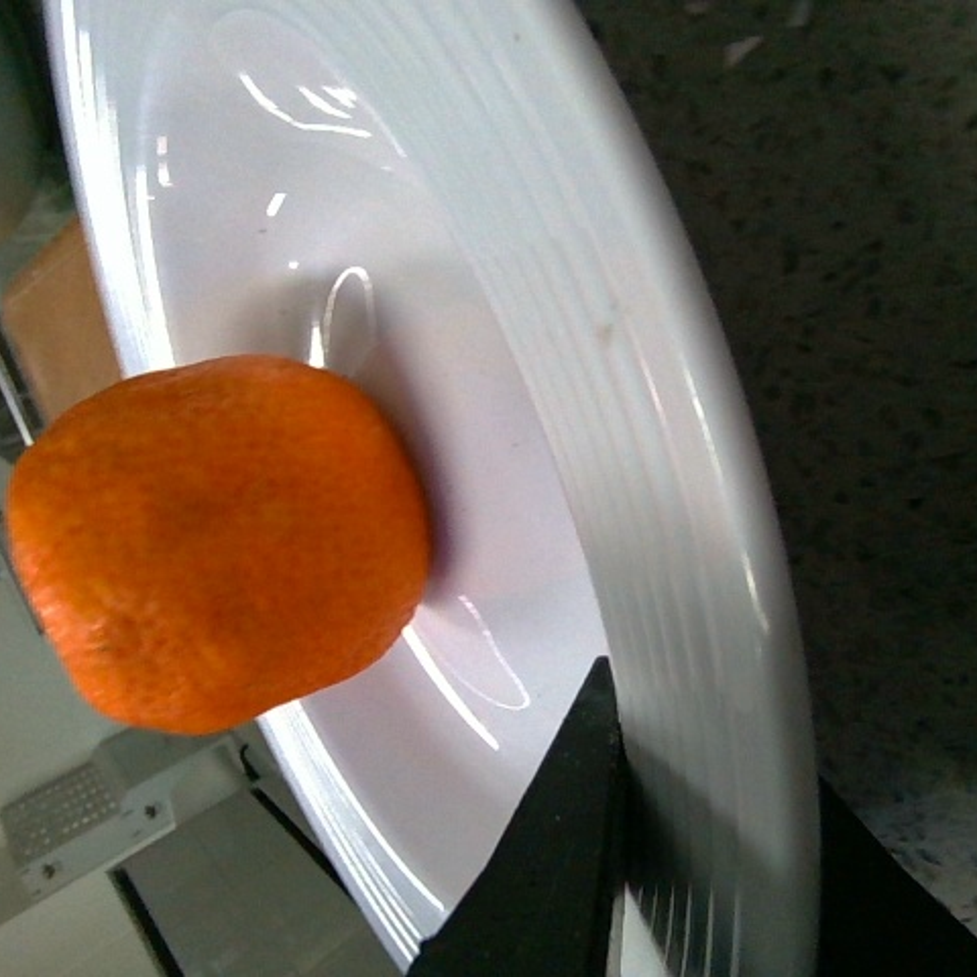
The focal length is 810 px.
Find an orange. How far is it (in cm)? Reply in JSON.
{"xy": [220, 538], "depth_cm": 12.9}
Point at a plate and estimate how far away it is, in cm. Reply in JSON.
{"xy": [365, 171], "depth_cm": 12.9}
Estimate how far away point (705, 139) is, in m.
0.091
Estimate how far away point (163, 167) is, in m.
0.169
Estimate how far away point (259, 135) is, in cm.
14.2
